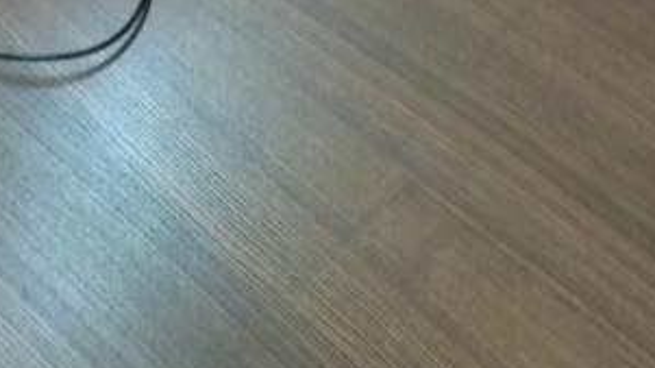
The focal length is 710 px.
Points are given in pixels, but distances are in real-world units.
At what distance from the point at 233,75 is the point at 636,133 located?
0.221 meters

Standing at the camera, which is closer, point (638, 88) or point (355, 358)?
point (355, 358)

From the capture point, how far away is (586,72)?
41.1cm

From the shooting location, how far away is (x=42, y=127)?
0.385 meters

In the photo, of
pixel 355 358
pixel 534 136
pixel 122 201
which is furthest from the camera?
pixel 534 136

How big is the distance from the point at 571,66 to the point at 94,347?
29.9 centimetres

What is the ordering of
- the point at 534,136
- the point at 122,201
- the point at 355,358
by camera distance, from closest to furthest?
the point at 355,358, the point at 122,201, the point at 534,136

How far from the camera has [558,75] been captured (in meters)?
0.410

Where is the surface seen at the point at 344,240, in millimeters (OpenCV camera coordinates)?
(8, 29, 367)

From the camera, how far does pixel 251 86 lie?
40.0cm

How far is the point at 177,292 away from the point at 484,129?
18.6 cm

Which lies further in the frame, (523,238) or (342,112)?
(342,112)

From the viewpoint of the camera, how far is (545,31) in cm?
42.0

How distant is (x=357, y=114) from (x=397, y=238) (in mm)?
74

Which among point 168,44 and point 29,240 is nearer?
point 29,240

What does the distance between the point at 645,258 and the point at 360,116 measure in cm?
16.2

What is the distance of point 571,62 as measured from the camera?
0.413m

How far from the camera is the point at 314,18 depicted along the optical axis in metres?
0.419

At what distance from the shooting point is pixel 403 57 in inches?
16.16

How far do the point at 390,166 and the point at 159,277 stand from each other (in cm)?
13.5

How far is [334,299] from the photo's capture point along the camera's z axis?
35.5 cm

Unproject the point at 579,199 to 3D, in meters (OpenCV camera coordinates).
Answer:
(0.130, 0.008, 0.381)

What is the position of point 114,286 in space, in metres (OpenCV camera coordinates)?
(-0.110, 0.053, 0.352)
